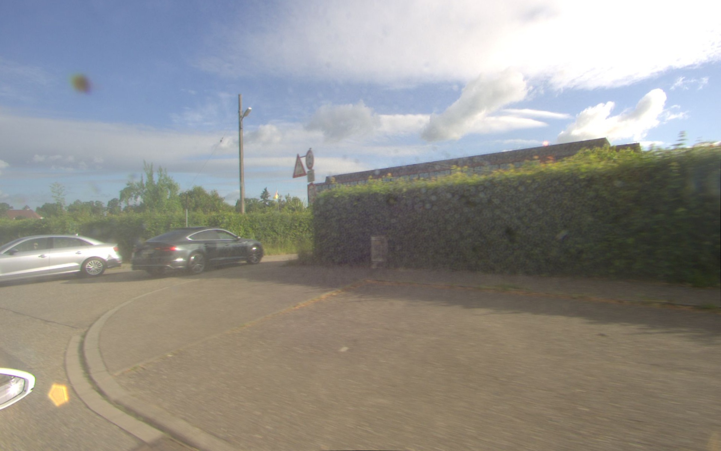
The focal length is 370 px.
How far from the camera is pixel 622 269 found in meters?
6.97

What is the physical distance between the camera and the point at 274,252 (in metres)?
19.1

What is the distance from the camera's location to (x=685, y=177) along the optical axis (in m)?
6.41

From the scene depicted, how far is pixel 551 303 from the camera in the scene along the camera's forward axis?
19.1ft

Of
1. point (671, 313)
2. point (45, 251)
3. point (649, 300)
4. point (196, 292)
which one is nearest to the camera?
point (671, 313)

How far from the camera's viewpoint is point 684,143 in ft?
20.8

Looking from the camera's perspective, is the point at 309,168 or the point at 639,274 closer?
the point at 639,274

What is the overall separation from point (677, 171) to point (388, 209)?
234 inches

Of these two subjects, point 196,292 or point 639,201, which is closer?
point 639,201

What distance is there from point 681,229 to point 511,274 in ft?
9.67

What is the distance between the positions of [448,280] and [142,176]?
25950 millimetres

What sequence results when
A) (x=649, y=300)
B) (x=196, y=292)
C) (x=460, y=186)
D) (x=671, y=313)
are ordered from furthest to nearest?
(x=460, y=186)
(x=196, y=292)
(x=649, y=300)
(x=671, y=313)

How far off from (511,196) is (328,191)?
208 inches

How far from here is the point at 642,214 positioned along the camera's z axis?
6.64m

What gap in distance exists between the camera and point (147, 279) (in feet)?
33.2

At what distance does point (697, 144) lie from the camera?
6.66 metres

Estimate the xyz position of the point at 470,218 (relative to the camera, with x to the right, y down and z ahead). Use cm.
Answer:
(251, -31, 846)

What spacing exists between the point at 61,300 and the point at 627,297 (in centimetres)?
1037

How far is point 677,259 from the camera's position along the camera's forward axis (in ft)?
21.1

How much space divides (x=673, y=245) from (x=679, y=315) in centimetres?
210

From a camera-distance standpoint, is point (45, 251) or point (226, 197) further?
point (226, 197)

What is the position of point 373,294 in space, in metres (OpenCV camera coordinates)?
(0.22, 1.10, 6.84)

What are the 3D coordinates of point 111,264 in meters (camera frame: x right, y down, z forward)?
(-8.27, 1.02, 12.20)
